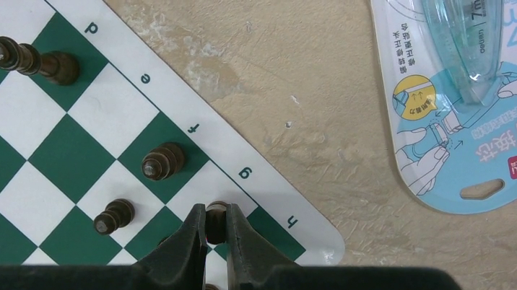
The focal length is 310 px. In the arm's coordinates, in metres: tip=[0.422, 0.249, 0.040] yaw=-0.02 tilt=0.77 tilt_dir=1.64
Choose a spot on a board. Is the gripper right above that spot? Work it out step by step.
Board: at (29, 147)
Going straight down, the gripper lands at: (220, 200)
Error right in the image ≈ -0.106 m
Error up in the image ≈ 0.028 m
Image right, in the arm's axes = (cos(yaw), sin(yaw)) = (cos(-0.02), sin(-0.02)) = (1.000, -0.020)
Image up, in the arm's axes = (-sin(yaw), cos(yaw)) = (0.020, 1.000)
Move = error right × image right + error up × image up = -0.106 × (1.000, -0.020) + 0.028 × (0.020, 1.000) = (-0.105, 0.030) m
Target = tip + move = (0.422, 0.249) + (-0.105, 0.030) = (0.317, 0.279) m
Length of the move = √((-0.105)² + 0.030²) = 0.109 m
Lined up (within 0.02 m)? 0.109 ≥ 0.02, so no
